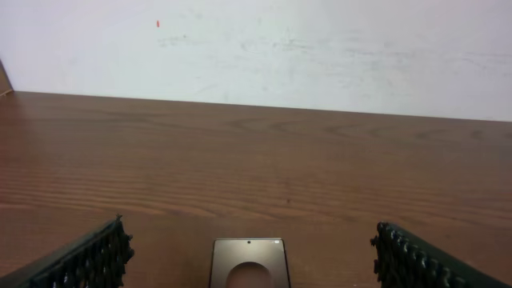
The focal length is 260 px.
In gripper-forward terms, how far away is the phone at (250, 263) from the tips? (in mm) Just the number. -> 114
